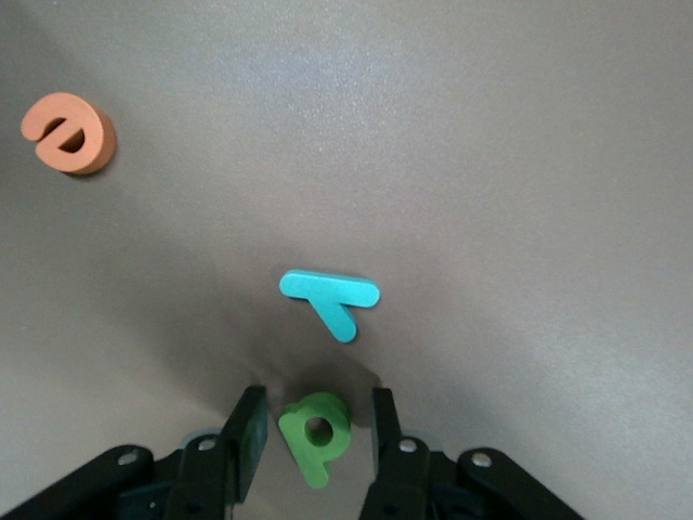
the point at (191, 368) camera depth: 15.8 centimetres
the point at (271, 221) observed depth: 15.2 centimetres
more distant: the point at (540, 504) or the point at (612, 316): the point at (612, 316)
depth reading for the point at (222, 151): 14.8 centimetres
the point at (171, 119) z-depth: 14.7 centimetres
